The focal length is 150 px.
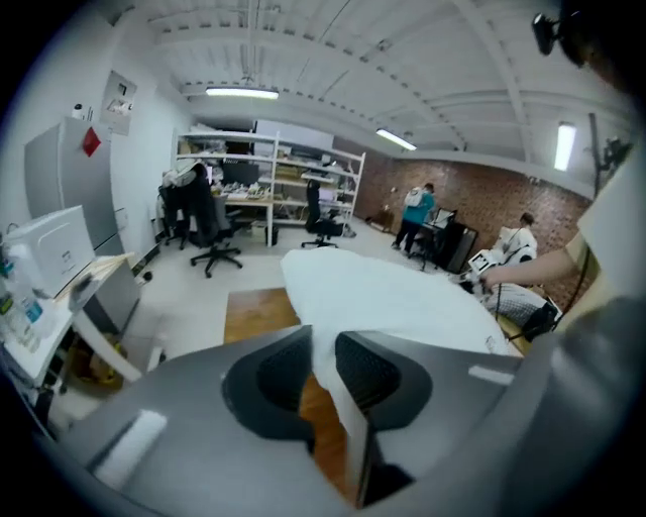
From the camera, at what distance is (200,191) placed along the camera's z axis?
0.953m

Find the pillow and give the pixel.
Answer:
[404, 294]

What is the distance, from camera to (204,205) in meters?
1.012

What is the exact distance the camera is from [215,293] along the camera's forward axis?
107.5 centimetres

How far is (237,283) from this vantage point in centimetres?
126.2

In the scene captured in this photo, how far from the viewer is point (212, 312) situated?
0.913 m

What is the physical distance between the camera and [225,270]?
4.460ft

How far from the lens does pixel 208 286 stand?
1.108 metres

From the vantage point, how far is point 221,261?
57.37 inches
